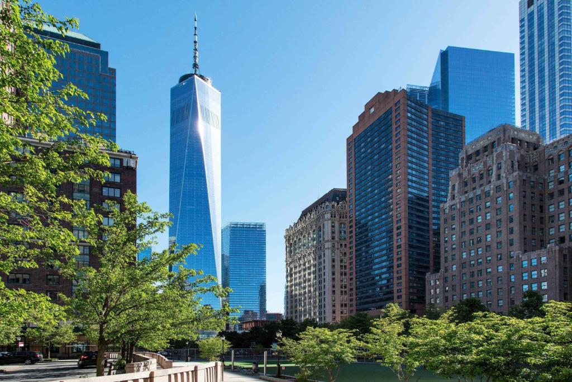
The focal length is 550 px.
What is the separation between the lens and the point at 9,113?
14.3m

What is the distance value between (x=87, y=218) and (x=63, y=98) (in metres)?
4.43

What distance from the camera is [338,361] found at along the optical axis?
47750 mm

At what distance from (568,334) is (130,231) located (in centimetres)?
2130

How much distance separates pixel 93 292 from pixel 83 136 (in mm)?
11557

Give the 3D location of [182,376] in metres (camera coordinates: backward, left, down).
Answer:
(-13.06, 2.46, 4.42)

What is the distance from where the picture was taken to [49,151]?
1634cm

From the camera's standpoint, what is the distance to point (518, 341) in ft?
95.3

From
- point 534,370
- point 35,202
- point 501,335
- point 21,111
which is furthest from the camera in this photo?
point 501,335

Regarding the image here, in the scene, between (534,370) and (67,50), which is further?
(534,370)

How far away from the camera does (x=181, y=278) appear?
27359 mm

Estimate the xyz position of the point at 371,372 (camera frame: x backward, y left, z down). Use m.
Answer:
(-72.94, -11.37, 24.23)

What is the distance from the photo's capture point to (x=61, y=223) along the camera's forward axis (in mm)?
78188

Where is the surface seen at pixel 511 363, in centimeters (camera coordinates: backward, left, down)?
(-2938, -1212, 928)

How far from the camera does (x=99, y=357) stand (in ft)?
84.9

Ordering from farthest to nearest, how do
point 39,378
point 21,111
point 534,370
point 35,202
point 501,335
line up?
point 39,378
point 501,335
point 534,370
point 35,202
point 21,111

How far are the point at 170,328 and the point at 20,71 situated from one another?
55.2 feet

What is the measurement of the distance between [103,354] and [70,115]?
47.3 ft

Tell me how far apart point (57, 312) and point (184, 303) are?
9689mm

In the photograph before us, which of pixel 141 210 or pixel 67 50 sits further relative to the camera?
pixel 141 210

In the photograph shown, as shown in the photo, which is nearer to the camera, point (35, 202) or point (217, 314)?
point (35, 202)

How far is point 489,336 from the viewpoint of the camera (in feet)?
114

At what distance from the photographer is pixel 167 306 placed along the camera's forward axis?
26172 mm
